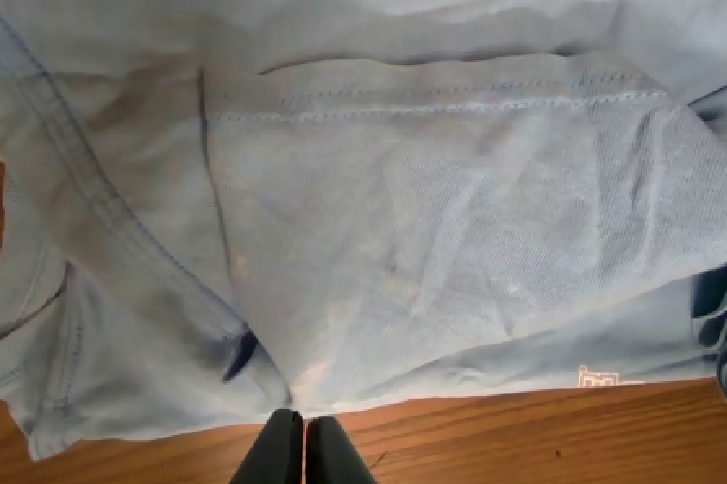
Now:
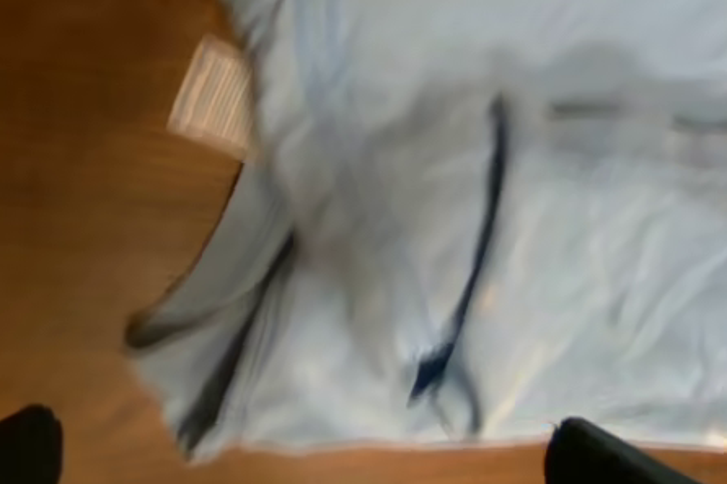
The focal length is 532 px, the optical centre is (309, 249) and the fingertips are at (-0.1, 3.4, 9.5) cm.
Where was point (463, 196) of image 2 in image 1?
[188, 167]
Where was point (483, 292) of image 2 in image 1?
[234, 260]
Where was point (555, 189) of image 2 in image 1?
[263, 147]
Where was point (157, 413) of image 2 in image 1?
[5, 412]
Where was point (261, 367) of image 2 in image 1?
[77, 363]
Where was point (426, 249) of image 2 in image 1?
[171, 226]
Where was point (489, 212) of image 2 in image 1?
[211, 180]
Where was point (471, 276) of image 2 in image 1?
[224, 246]
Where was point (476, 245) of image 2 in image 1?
[217, 215]
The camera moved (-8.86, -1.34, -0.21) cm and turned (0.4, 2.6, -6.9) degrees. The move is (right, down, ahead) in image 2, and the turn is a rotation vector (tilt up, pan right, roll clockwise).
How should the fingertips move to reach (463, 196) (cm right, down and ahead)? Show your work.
Match in image 1: (188, 167)
Lens distortion: small
Corrected for the turn = (188, 167) rotated by (-0.4, -2.6, 6.9) degrees = (173, 154)
Parallax in x = 173 - 463 = -290 px
Pixels from centre = 173 - 309 = -136 px
Depth = (focal length * move right - pixels from centre * move ahead) / parallax = (532 * (-8.86) - (-136) * (-0.21)) / (-290) = (-4713.52 - 28.56) / (-290) = -4742.08 / (-290) = 16.4 cm
Right of the camera = (x - centre x) * depth / focal length = (463 - 309) * 16.4 / 532 = 4.7 cm
Down from the camera = (y - centre y) * depth / focal length = (196 - 249) * 16.4 / 532 = -1.6 cm
Offset = (right, down, depth) - fingertips = (4.7, -1.6, 16.4) - (-0.1, 3.4, 9.5) = (4.8, -5.0, 6.9) cm
Would the fingertips close on that exact spot? no
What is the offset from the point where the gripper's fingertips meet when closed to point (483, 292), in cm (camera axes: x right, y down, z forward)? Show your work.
Match in image 1: (234, 260)
Lens distortion: small
Corrected for the turn = (234, 260) rotated by (-0.4, -2.6, 6.9) degrees = (208, 253)
Parallax in x = 208 - 483 = -275 px
Pixels from centre = 208 - 309 = -101 px
Depth = (focal length * move right - pixels from centre * move ahead) / parallax = (532 * (-8.86) - (-101) * (-0.21)) / (-275) = (-4713.52 - 21.21) / (-275) = -4734.73 / (-275) = 17.2 cm
Right of the camera = (x - centre x) * depth / focal length = (483 - 309) * 17.2 / 532 = 5.6 cm
Down from the camera = (y - centre y) * depth / focal length = (292 - 249) * 17.2 / 532 = 1.4 cm
Offset = (right, down, depth) - fingertips = (5.6, 1.4, 17.2) - (-0.1, 3.4, 9.5) = (5.7, -2.0, 7.7) cm
Would the fingertips close on that exact spot? no
